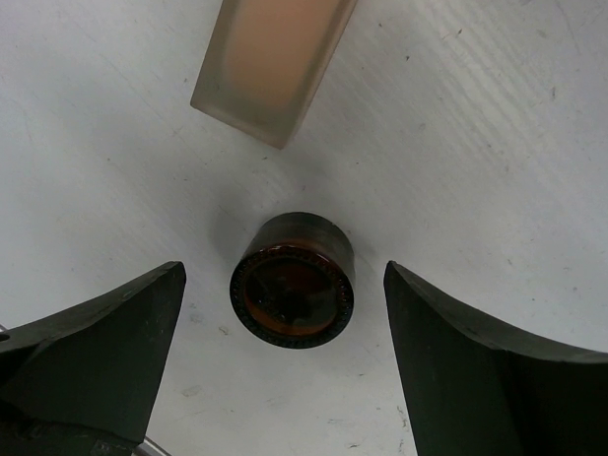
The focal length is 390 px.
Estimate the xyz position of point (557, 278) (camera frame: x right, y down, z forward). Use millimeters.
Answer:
(102, 20, 155)

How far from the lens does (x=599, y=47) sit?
0.121 m

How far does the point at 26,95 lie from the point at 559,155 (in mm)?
207

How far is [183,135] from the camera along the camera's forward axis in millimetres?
153

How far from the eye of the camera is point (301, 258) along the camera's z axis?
133 millimetres

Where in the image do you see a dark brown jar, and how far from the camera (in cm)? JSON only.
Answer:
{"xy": [292, 281], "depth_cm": 13.8}

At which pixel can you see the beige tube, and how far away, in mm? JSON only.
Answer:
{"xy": [275, 57], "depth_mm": 106}

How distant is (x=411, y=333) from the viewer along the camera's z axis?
118mm

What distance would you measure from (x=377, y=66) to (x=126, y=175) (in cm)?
11.1

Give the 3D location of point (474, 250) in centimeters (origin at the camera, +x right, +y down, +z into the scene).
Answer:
(6.9, 0.9, 15.5)

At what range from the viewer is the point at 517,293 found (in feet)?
0.528

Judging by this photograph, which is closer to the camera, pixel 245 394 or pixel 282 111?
pixel 282 111

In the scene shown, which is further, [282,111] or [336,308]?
[336,308]

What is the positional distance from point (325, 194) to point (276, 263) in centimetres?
3.7

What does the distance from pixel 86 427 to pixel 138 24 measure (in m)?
0.130

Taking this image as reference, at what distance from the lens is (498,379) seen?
0.067m

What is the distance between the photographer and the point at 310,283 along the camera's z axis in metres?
0.137

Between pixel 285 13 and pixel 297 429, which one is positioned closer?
pixel 285 13

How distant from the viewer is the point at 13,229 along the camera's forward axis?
18.6 cm
